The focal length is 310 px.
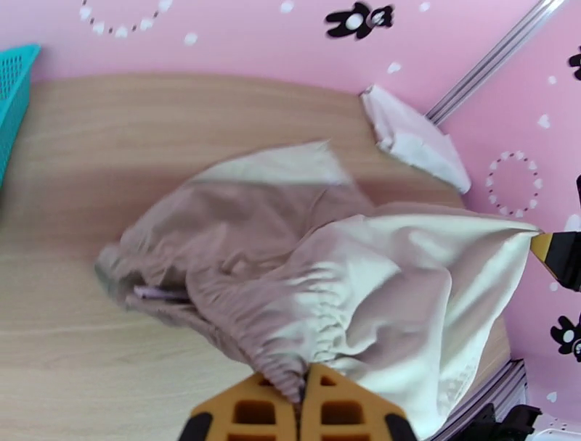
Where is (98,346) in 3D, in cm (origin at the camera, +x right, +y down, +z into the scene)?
(-21.5, 13.1, 25.9)

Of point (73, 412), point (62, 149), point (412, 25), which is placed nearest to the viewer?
point (73, 412)

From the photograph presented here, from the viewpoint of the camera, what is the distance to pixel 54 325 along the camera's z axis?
0.242 m

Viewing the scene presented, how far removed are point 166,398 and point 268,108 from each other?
0.477 metres

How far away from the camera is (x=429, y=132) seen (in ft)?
2.243

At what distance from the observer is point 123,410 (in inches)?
9.43

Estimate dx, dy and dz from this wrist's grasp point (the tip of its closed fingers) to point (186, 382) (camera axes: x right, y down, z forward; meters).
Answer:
(-0.121, 0.123, 0.196)

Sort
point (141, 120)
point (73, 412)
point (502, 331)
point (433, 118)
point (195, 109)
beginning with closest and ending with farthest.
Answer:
point (73, 412), point (141, 120), point (195, 109), point (502, 331), point (433, 118)

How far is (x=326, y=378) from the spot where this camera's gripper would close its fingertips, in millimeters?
14

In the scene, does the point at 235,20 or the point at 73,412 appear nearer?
the point at 73,412

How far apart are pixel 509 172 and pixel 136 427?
34.59 inches

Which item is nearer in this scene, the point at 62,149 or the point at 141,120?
the point at 62,149

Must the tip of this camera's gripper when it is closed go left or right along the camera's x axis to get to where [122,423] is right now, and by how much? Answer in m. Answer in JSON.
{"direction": "left", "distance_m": 0.189}

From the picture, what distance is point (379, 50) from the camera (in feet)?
1.797

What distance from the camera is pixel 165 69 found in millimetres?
466

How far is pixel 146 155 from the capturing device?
38.0 centimetres

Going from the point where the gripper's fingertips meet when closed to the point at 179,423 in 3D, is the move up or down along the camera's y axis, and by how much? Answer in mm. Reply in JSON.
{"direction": "down", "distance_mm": 167}

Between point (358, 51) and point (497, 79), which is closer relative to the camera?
point (358, 51)

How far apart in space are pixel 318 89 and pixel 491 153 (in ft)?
1.561

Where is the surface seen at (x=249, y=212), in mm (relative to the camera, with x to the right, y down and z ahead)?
(-58, -18, 390)

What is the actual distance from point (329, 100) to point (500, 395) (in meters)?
0.763

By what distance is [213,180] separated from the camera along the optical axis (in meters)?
0.402

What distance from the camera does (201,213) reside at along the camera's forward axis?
1.186 ft

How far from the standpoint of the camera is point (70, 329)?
250 mm

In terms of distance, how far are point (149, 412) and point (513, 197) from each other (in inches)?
32.86

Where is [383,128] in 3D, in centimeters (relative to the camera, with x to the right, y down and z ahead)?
(18.5, -20.4, 59.2)

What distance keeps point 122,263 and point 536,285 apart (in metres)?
0.826
